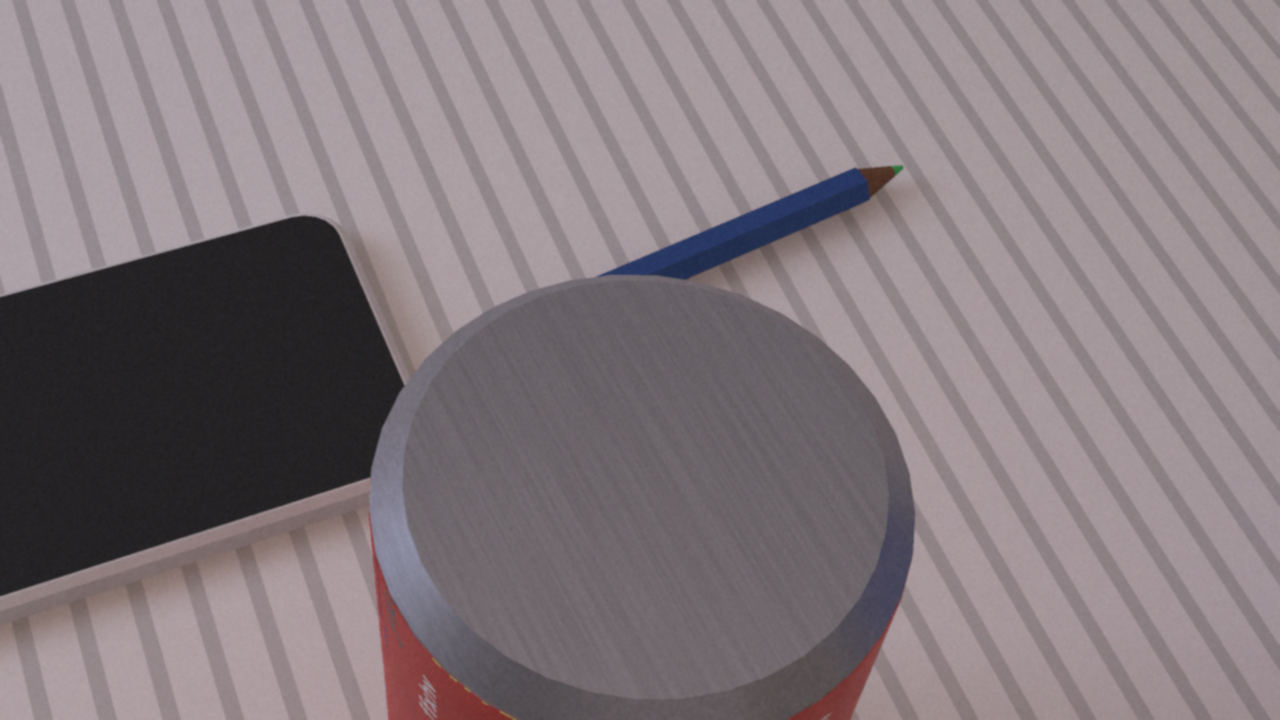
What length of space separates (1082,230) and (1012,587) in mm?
95

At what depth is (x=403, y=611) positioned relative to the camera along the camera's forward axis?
20.4 cm

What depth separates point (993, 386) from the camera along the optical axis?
374mm

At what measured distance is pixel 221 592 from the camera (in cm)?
33.4

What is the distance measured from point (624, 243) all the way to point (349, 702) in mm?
120

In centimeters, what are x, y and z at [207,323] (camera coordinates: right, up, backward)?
(-8.7, 0.7, -35.8)

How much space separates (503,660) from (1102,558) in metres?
0.188

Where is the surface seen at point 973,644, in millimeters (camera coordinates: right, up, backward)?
(63, -54, -339)

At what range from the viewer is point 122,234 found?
38.0cm

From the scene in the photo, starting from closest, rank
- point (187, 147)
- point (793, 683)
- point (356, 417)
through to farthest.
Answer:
point (793, 683)
point (356, 417)
point (187, 147)

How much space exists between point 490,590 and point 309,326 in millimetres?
169

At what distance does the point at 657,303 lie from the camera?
8.95 inches

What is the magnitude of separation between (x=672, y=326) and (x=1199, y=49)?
0.260 metres

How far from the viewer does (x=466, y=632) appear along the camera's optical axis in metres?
0.199

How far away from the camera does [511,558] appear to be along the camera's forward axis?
0.205m

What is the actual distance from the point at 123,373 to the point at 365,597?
0.219 ft

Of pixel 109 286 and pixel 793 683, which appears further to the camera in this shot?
pixel 109 286

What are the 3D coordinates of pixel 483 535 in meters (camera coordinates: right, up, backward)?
(-0.018, -0.020, -0.206)

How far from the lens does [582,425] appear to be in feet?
0.708

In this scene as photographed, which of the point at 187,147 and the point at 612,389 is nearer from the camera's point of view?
the point at 612,389

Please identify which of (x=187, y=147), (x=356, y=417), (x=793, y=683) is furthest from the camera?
(x=187, y=147)

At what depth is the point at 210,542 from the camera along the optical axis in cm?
33.2

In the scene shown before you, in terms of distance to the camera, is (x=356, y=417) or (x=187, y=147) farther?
(x=187, y=147)
